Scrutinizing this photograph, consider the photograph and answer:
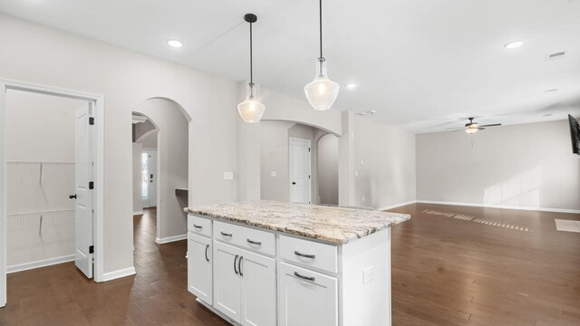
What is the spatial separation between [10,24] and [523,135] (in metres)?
11.5

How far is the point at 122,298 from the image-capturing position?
9.03ft

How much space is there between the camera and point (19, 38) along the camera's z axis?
2697 mm

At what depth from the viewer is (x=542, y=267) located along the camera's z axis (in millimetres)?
3588

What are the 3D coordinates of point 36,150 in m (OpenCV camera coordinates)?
(-3.37, -0.16, 3.75)

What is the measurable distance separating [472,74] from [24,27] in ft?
18.2

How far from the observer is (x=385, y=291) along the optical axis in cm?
199

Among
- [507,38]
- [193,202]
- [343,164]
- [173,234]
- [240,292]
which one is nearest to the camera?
[240,292]

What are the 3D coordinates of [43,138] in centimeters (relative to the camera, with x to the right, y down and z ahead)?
(-333, -34, 380)

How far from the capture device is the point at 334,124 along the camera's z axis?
656 centimetres

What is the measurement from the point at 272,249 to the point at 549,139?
10109 millimetres

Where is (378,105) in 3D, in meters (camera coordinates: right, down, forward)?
(1.95, -1.27, 6.20)

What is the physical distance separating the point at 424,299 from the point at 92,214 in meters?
3.68

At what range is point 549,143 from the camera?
826 cm

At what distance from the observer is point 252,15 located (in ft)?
8.65

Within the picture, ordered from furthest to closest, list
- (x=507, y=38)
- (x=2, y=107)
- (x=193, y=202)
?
(x=193, y=202), (x=507, y=38), (x=2, y=107)

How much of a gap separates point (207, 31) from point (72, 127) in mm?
2677

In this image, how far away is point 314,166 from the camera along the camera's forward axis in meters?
8.57

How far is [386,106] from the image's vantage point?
20.6ft

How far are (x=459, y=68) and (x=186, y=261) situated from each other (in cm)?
468

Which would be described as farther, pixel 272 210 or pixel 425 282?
pixel 425 282

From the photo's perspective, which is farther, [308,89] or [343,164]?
[343,164]

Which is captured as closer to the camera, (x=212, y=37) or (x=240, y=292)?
(x=240, y=292)
